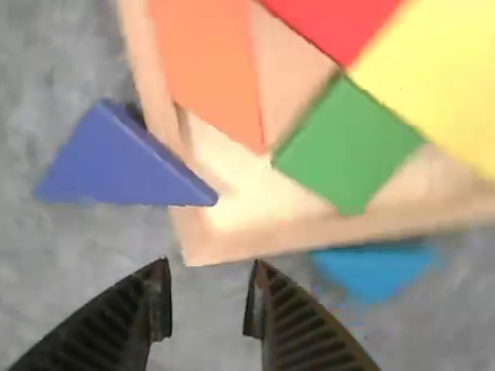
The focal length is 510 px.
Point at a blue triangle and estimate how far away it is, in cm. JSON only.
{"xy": [112, 162], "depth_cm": 16.8}
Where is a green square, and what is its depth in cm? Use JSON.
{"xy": [349, 145], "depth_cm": 16.5}
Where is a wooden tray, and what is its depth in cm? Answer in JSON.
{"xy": [264, 216], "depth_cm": 18.6}
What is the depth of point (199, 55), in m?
0.15
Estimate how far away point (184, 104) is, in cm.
16.4
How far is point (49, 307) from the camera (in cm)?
20.7
